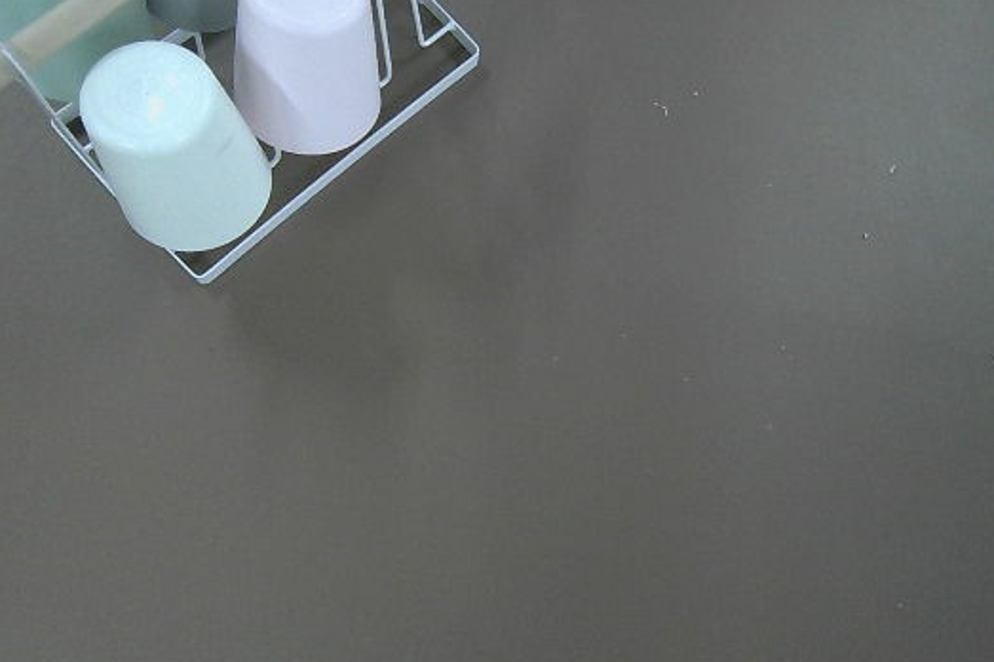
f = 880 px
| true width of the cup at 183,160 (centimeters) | 7 |
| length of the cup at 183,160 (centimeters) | 10 |
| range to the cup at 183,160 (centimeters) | 39 |
